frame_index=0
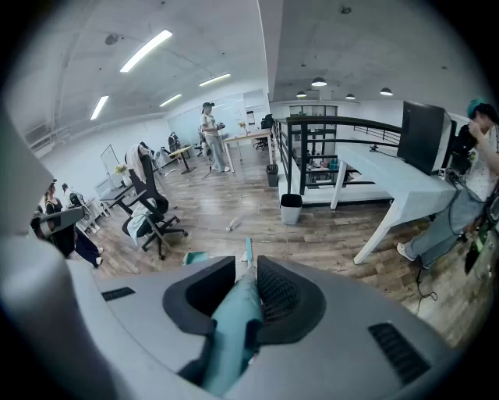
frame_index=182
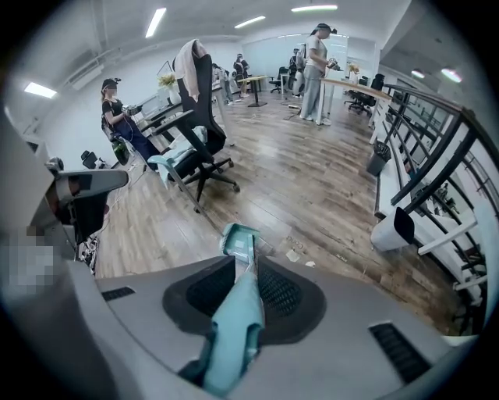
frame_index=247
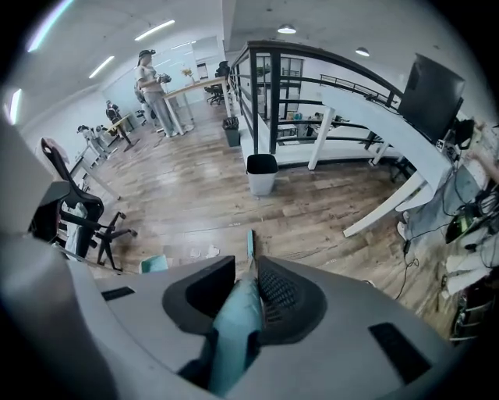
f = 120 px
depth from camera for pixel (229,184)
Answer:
Looks like 3.6 feet.
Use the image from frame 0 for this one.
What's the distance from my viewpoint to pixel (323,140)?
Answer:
The depth is 3.4 feet.
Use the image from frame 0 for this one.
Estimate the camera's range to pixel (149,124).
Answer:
It's about 13.9 feet away.
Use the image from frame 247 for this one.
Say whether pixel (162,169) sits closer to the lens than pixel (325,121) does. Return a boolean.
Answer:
False
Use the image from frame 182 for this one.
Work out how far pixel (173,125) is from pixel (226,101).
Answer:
The distance is about 14.8 feet.
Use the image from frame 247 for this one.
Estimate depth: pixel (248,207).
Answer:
It's roughly 3.1 feet from the lens.
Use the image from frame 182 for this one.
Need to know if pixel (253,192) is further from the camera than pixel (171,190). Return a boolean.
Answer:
False
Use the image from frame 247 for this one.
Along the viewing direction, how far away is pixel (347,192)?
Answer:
3.1 feet, roughly.
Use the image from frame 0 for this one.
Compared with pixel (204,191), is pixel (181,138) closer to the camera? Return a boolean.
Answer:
False
